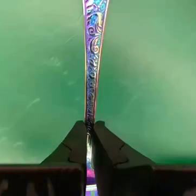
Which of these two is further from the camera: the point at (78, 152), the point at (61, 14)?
The point at (61, 14)
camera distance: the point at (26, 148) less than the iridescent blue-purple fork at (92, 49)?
No
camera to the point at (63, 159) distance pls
6.0 cm
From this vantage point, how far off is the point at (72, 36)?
11.4 cm
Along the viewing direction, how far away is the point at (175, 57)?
12.2 cm
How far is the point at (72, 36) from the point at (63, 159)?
8.2 cm
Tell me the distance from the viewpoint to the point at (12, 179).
3.3 cm
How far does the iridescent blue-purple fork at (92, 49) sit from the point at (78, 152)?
6.4 cm
